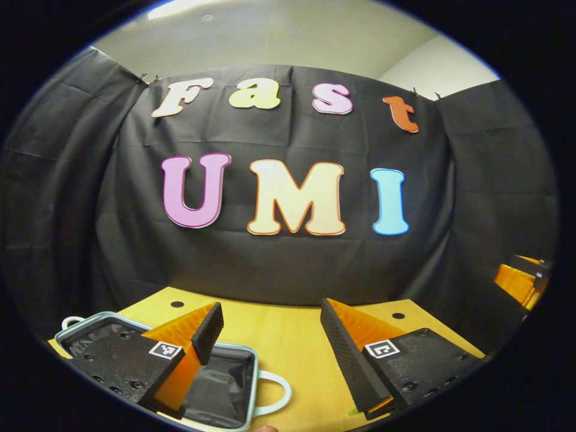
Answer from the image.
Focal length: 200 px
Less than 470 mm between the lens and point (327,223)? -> no
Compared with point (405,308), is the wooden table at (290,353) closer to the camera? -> yes
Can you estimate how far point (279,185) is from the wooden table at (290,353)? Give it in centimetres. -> It's about 56.5 cm.
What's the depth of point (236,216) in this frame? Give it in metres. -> It's roughly 0.626 m from the lens.
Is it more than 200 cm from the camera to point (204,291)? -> no
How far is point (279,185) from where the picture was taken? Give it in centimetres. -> 62.9 cm.
